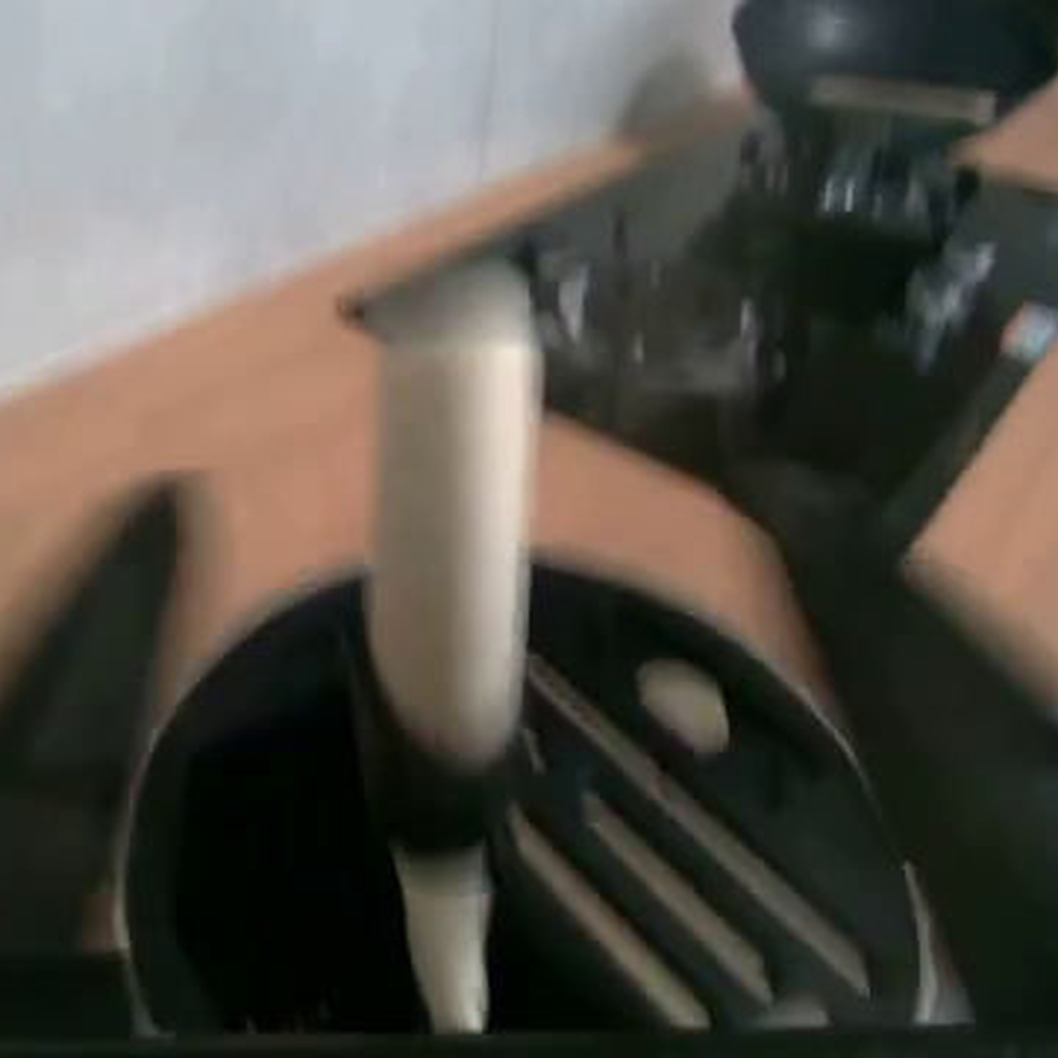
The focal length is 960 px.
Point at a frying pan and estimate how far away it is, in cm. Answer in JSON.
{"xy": [930, 63], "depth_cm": 85.9}
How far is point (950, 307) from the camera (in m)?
0.678
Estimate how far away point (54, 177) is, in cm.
52.6
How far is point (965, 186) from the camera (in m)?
0.803
